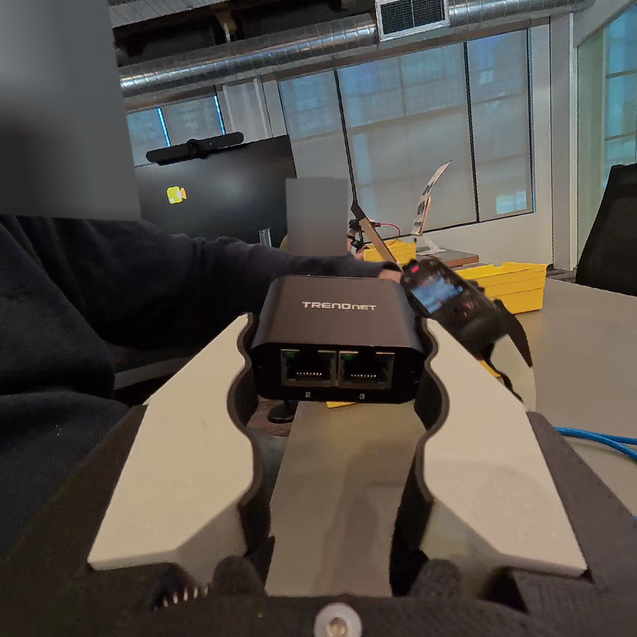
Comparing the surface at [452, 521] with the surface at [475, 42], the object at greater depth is the surface at [475, 42].
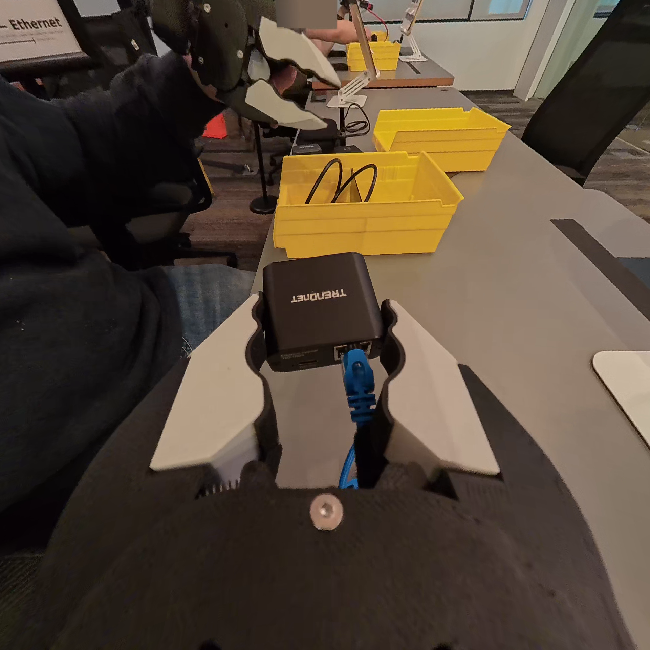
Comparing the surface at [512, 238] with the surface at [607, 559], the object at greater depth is the surface at [512, 238].
